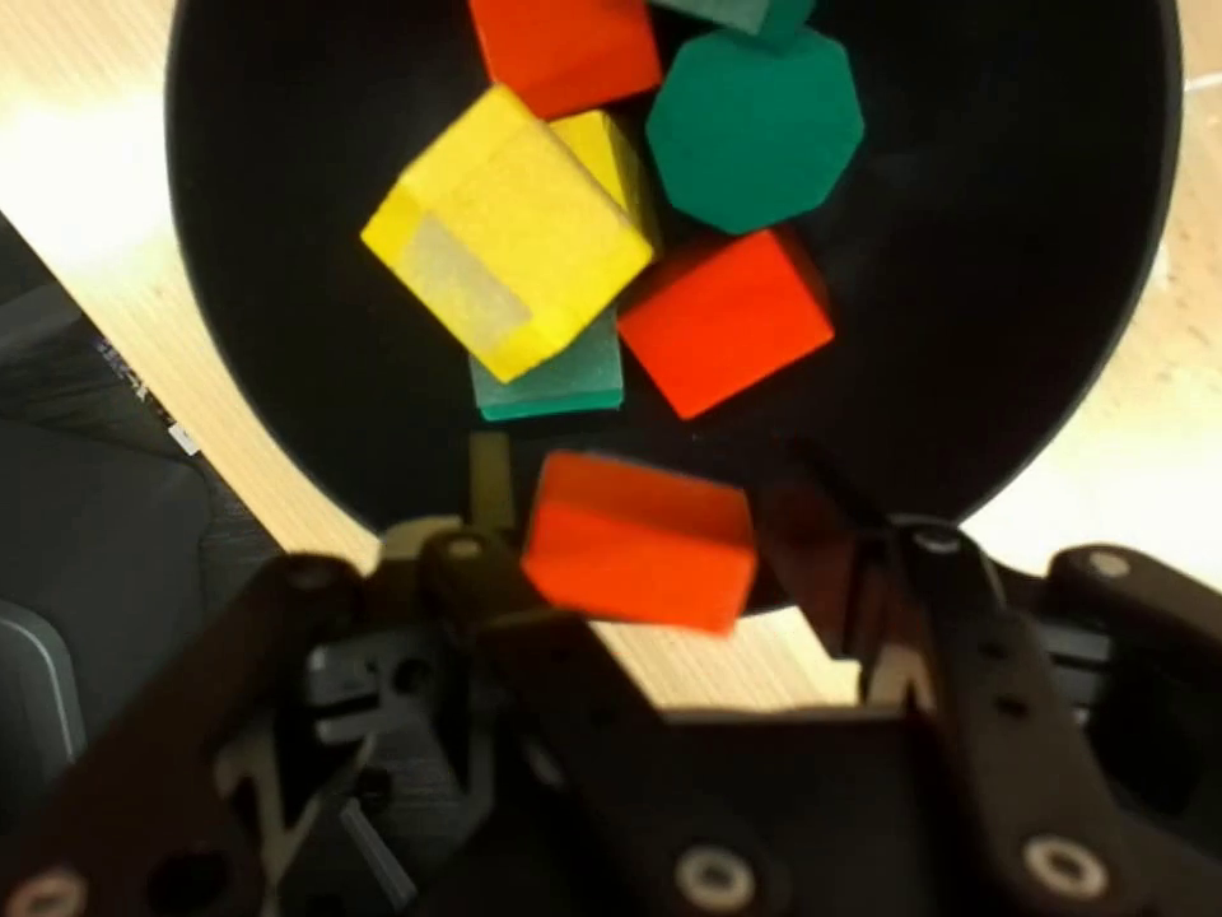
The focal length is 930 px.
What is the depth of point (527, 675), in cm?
9.1
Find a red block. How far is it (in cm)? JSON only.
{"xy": [642, 541], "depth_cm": 15.3}
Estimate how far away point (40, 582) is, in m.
1.064
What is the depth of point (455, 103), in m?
0.205
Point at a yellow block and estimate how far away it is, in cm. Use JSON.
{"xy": [508, 236], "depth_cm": 16.5}
